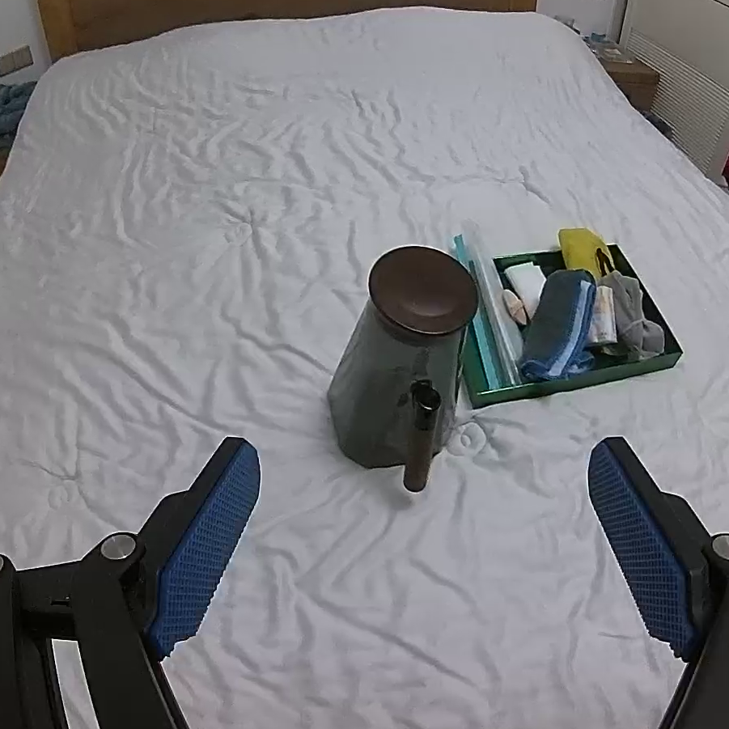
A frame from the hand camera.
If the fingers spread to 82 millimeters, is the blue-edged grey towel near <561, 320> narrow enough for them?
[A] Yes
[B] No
[A]
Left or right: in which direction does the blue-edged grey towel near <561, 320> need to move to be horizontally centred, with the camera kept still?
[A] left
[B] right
[A]
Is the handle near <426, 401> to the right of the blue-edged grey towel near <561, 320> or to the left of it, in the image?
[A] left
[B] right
[A]
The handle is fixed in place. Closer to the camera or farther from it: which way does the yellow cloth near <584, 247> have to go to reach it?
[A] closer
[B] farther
[A]
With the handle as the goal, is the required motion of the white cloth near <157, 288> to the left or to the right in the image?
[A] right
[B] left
[A]
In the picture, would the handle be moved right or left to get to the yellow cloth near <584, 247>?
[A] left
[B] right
[B]
